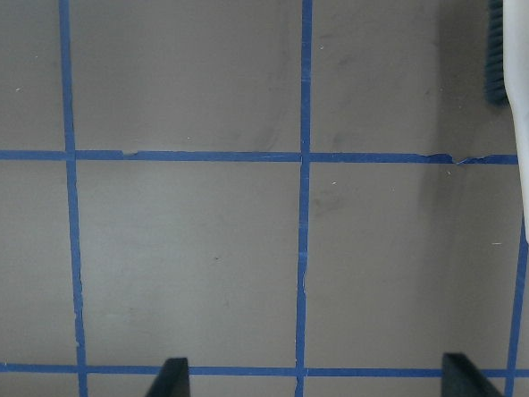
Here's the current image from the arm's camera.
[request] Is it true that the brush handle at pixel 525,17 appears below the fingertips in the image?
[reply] no
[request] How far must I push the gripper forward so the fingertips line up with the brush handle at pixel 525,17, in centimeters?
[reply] about 22 centimeters
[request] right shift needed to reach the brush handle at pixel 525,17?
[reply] yes
